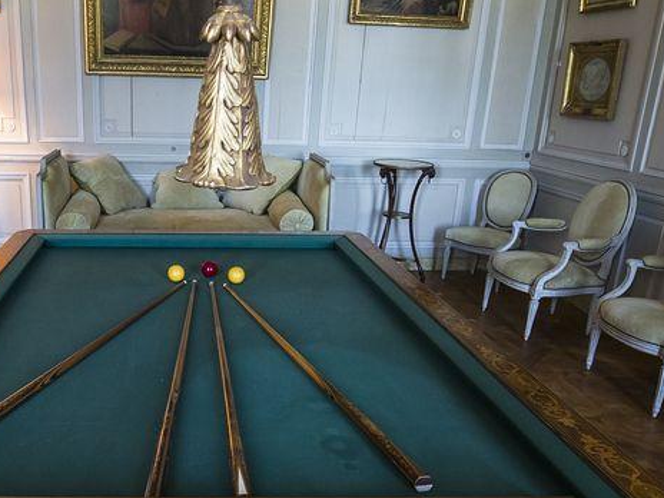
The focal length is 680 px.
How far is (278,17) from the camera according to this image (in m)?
5.19

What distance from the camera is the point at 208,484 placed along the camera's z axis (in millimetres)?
1123

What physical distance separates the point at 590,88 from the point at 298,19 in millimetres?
2043

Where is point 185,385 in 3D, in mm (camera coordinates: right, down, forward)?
(-335, 310, 1490)

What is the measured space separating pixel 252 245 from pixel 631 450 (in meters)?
1.82

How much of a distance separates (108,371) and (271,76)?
4004 mm

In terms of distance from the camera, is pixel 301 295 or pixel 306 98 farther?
pixel 306 98

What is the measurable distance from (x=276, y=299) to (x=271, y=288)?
125 mm

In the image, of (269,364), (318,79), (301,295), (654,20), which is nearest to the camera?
(269,364)

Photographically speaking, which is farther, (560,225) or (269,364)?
(560,225)

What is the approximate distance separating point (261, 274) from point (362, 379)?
3.05 feet

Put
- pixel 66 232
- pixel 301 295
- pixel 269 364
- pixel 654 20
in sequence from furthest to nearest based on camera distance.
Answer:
pixel 654 20 > pixel 66 232 > pixel 301 295 > pixel 269 364

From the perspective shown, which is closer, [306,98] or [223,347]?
[223,347]

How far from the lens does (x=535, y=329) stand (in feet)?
14.8

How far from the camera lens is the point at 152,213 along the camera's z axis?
15.5 ft

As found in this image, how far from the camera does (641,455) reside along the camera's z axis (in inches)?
119

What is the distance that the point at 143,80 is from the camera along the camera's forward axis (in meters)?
5.02

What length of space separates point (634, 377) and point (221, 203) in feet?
9.52

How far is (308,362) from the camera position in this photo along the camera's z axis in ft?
5.44

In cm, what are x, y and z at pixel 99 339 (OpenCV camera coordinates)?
(-61, 24, 169)

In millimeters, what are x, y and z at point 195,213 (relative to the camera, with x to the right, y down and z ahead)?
(-981, -242, 4779)

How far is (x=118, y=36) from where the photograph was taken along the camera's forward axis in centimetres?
487

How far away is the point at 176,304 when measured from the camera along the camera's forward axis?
206 cm
